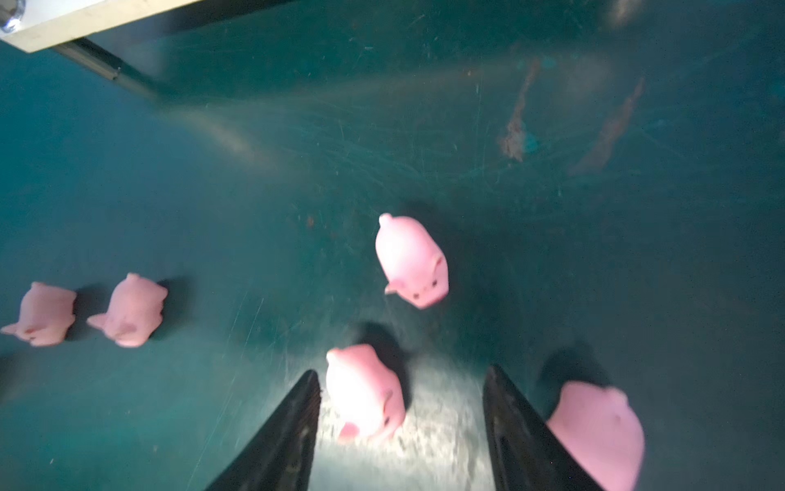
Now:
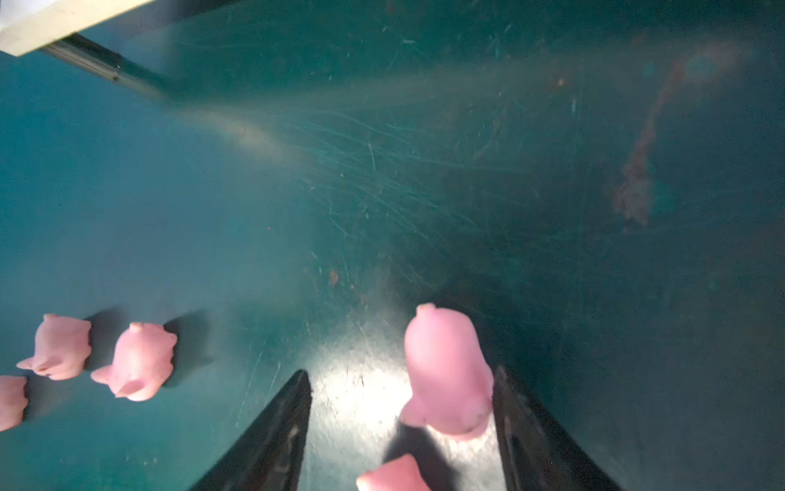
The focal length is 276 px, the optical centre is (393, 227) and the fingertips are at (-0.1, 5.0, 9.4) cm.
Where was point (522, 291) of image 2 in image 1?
[447, 213]
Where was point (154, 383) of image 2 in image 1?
[145, 329]
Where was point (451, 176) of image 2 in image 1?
[399, 139]
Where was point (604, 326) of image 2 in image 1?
[501, 230]
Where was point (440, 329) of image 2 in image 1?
[400, 229]
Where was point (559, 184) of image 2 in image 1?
[469, 139]
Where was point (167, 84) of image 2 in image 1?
[160, 85]
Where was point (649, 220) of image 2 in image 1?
[523, 157]
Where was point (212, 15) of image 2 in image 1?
[210, 28]
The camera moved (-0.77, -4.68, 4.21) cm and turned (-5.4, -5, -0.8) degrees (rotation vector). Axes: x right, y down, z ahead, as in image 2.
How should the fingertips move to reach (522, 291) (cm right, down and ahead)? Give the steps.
In image 1: (447, 213)
Lens distortion: small
Without the rotation = (447, 213) rotated by (5.4, 5, 0.8) degrees = (474, 187)
Disparity in y = 187 − 291 = -104 px
Pixels from centre = 187 − 227 = -40 px
Depth = (focal length × move down − pixels from centre × move ahead) ÷ disparity = (276 × (-4.68) − (-40) × 4.21) ÷ (-104) = (-1291.68 − (-168.4)) ÷ (-104) = -1123.28 ÷ (-104) = 10.8 cm
Right of the camera = (x − centre x) × depth ÷ focal length = (522 − 393) × 10.8 ÷ 276 = 5.0 cm
Down from the camera = (y − centre y) × depth ÷ focal length = (291 − 227) × 10.8 ÷ 276 = 2.5 cm
From the fingertips = (right, down, depth) − fingertips = (5.0, 2.5, 10.8) − (-0.1, 5.0, 9.4) = (5.1, -2.5, 1.4) cm
Is that point where the fingertips would close? no
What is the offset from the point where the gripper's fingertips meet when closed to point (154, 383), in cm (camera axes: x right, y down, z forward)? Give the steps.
In image 1: (145, 329)
Lens distortion: small
Without the rotation = (145, 329) rotated by (5.4, 5, 0.8) degrees = (190, 292)
Disparity in y = 292 − 383 = -91 px
Pixels from centre = 292 − 227 = 65 px
Depth = (focal length × move down − pixels from centre × move ahead) ÷ disparity = (276 × (-4.68) − 65 × 4.21) ÷ (-91) = (-1291.68 − 273.65) ÷ (-91) = -1565.33 ÷ (-91) = 17.2 cm
Right of the camera ≈ -15.0 cm
Down from the camera ≈ 9.2 cm
From the fingertips = (right, down, depth) − fingertips = (-15.0, 9.2, 17.2) − (-0.1, 5.0, 9.4) = (-14.9, 4.2, 7.8) cm
Is that point where the fingertips would close? no
